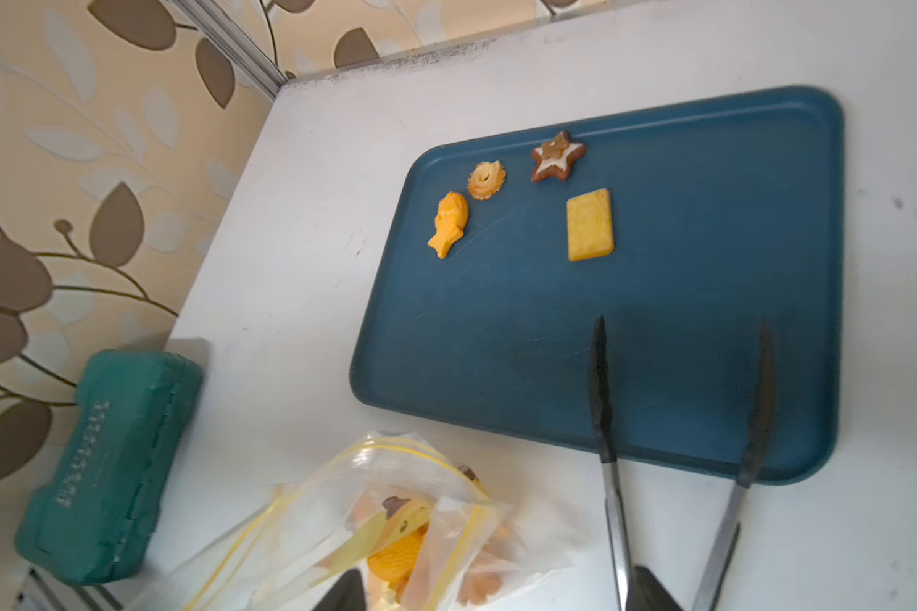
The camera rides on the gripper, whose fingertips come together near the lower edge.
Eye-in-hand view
**How should the TCP move vertically in its camera image, up or down, to point straight at the blue tray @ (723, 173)?**
Up.

**left shift needed to align gripper with the blue tray?**
No.

**Robot, how far forward along the tool axis is the blue tray from your fingertips? (Unit: m)**
0.28 m.

